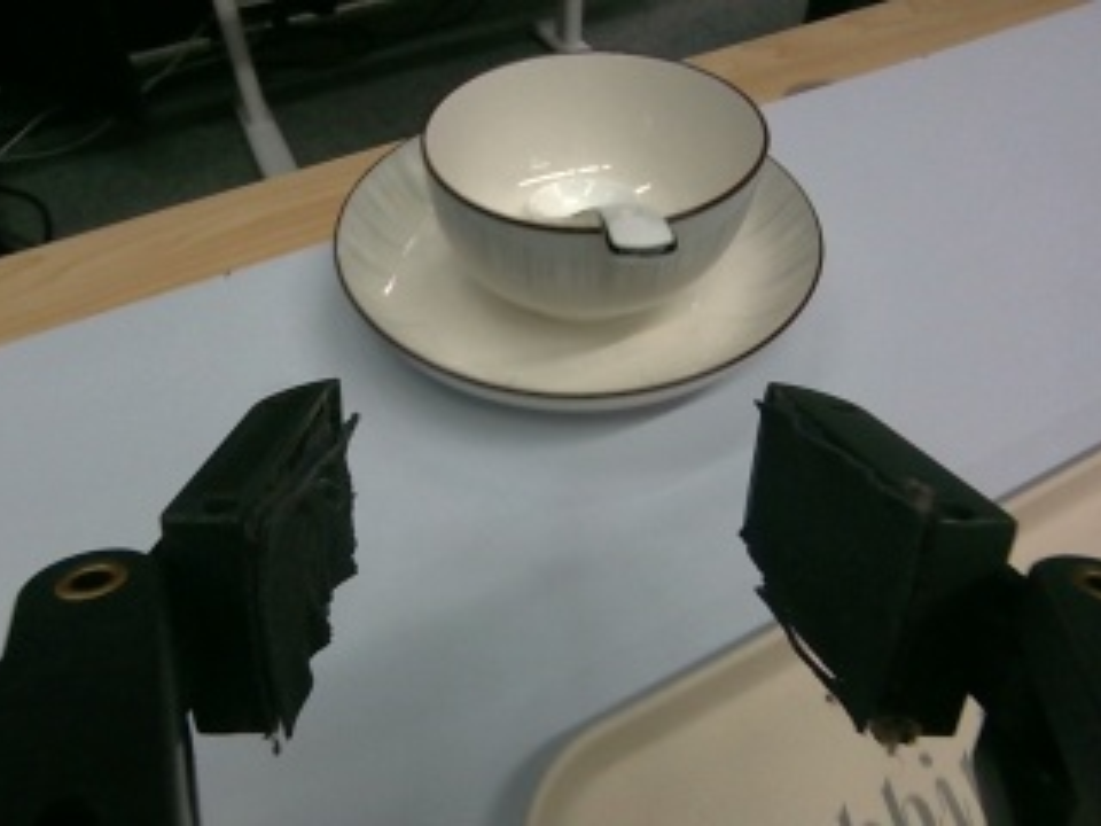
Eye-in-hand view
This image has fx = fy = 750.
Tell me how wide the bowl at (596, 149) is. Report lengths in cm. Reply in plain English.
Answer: A grasp on the bowl at (596, 149) requires a jaw opening of about 9.7 cm.
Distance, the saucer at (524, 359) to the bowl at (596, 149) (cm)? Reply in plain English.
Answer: The estimated distance from the bowl at (596, 149) to the saucer at (524, 359) is 9.2 cm.
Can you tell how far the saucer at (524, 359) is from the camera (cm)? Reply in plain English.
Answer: By my estimate, the saucer at (524, 359) is 27.3 cm from the camera.
